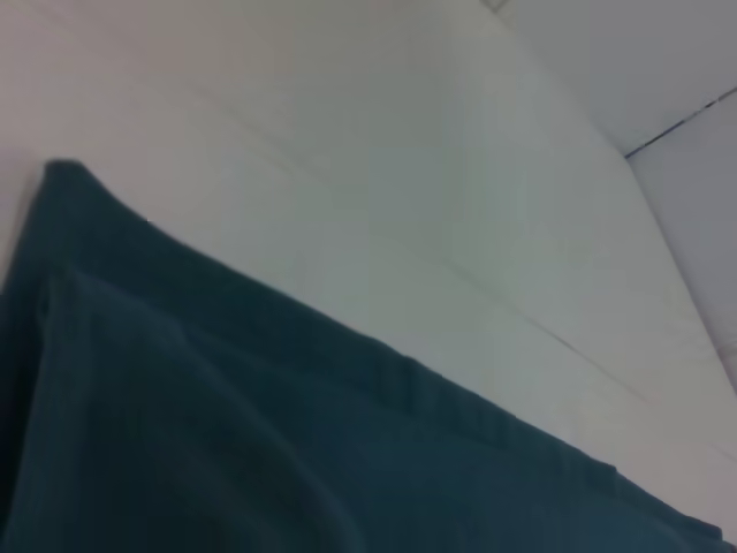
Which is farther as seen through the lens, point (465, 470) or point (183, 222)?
point (465, 470)

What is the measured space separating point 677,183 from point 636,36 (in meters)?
0.240

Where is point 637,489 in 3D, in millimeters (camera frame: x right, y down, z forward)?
(187, 141, 480)

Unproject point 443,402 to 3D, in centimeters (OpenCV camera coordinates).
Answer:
(4.1, 6.1, 35.1)

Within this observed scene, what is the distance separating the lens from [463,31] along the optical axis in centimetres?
79.3

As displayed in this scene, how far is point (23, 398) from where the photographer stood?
0.628 feet

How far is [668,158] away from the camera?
1128 mm

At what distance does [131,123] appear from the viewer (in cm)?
28.7

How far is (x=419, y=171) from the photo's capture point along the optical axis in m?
0.498

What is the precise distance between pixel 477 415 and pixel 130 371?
207 millimetres

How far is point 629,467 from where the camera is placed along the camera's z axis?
1.647ft

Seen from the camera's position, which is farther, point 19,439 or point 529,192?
point 529,192

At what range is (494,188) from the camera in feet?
1.973

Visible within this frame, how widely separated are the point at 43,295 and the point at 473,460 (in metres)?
0.218

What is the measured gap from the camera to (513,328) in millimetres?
476

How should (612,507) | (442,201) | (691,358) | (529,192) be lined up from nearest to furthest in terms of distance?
(612,507) < (442,201) < (529,192) < (691,358)

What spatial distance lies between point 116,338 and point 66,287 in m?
0.022

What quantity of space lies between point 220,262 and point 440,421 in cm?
13.3

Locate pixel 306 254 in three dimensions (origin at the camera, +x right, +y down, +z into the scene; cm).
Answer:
(-2.6, -1.3, 33.5)

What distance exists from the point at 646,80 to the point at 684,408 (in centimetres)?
57.9

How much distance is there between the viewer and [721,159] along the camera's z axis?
1062mm

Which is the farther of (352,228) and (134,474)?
(352,228)

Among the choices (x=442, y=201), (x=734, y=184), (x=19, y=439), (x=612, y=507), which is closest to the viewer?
(x=19, y=439)
